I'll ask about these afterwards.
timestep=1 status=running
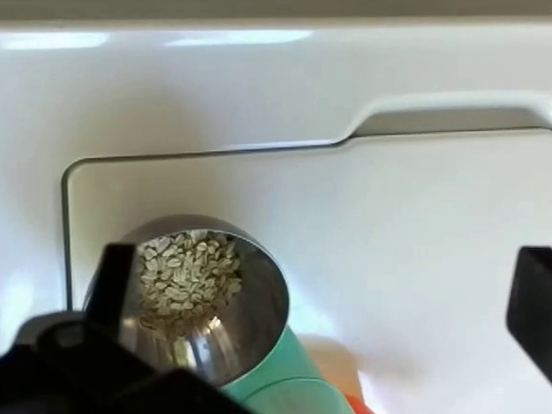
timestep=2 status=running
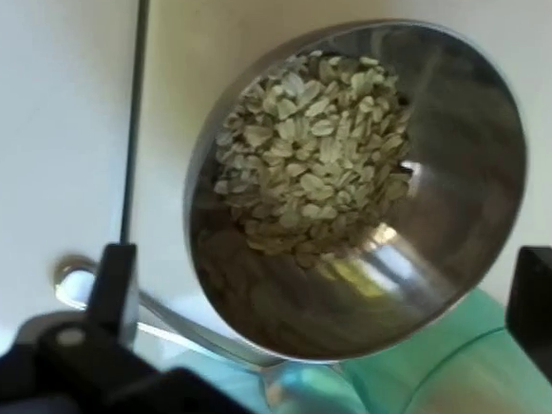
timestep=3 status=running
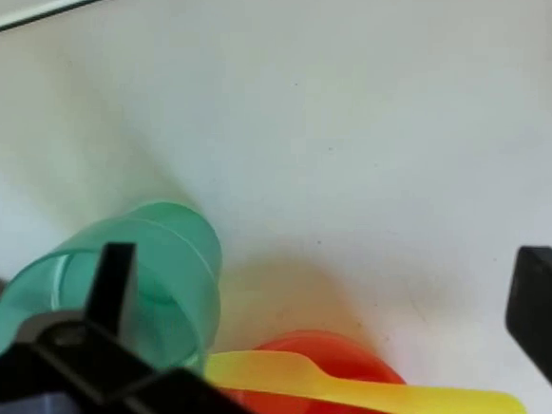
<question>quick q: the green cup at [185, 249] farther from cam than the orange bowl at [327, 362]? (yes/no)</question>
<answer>No.</answer>
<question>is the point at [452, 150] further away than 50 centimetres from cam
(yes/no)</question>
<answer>No.</answer>
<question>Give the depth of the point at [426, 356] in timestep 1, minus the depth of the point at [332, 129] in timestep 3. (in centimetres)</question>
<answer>18.1 centimetres.</answer>
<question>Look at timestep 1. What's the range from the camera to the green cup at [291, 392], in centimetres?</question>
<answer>Approximately 43.1 centimetres.</answer>
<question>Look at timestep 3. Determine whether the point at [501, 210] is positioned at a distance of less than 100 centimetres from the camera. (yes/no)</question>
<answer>Yes.</answer>
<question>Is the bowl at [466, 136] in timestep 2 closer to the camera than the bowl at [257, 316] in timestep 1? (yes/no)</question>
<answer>Yes.</answer>
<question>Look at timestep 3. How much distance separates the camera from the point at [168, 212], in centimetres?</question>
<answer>Approximately 37.9 centimetres.</answer>
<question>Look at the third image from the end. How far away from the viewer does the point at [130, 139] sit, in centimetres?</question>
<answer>Approximately 39.8 centimetres.</answer>
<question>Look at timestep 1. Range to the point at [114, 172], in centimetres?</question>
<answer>Approximately 40.4 centimetres.</answer>
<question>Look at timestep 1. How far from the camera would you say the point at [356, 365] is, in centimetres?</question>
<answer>Approximately 54.4 centimetres.</answer>
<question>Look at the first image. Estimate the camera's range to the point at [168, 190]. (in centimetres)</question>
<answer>Approximately 42.2 centimetres.</answer>
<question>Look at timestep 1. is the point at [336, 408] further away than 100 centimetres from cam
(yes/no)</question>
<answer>No.</answer>
